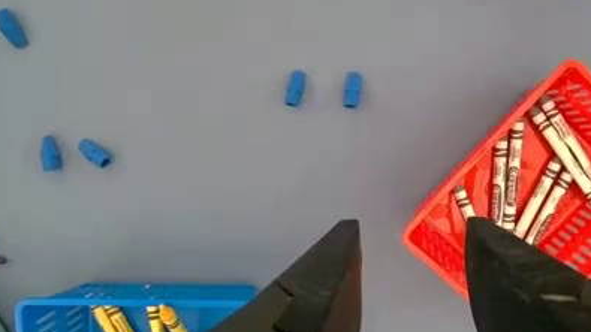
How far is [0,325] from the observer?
1.271ft

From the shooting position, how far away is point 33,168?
0.37m

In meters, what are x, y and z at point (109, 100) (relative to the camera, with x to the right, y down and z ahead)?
(-0.126, -0.045, 0.358)

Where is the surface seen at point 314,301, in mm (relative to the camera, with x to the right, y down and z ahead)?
(3, 19, 69)

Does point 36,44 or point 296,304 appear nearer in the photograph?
point 296,304

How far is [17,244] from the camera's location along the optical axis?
380 millimetres

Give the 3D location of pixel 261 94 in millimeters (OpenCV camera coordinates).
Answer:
(-23, -49, 348)

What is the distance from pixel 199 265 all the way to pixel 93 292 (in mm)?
69

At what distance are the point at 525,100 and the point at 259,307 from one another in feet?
0.85

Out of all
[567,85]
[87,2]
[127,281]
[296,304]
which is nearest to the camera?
[296,304]

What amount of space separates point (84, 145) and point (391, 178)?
0.21 metres

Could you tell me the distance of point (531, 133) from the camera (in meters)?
0.33

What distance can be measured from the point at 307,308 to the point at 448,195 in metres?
0.30

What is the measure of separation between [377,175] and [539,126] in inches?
4.70

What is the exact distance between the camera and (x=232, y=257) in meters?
0.37

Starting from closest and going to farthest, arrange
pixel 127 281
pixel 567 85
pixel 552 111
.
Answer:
1. pixel 567 85
2. pixel 552 111
3. pixel 127 281

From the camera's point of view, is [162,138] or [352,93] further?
[162,138]

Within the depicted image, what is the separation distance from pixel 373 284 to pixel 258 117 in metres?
0.15

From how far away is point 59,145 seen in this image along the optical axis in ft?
1.20

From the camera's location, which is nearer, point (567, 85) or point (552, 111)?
point (567, 85)

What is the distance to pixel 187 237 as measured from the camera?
14.48 inches

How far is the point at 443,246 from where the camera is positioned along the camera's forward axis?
1.112ft

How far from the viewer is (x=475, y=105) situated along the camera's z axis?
0.33 m
